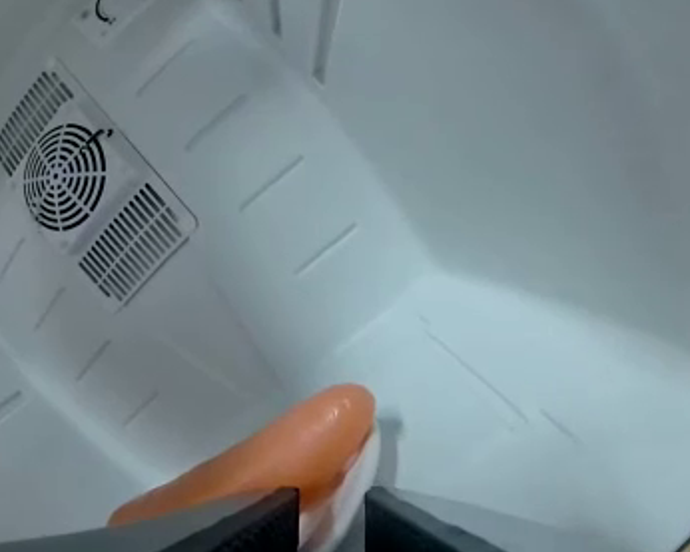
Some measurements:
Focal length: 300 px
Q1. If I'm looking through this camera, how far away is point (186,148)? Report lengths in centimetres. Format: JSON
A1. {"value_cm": 19.6}

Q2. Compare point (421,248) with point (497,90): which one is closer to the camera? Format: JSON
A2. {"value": "point (497,90)"}

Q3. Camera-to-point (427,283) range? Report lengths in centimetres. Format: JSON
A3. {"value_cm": 22.5}

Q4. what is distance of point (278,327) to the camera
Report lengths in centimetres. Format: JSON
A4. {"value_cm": 22.5}

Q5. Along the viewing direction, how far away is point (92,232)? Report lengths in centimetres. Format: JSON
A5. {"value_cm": 19.2}

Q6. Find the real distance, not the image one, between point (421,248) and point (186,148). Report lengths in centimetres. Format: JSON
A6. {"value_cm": 18.2}

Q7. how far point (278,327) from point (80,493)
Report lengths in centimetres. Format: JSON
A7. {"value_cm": 23.4}

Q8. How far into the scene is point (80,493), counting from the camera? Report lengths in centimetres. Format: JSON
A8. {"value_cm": 16.0}

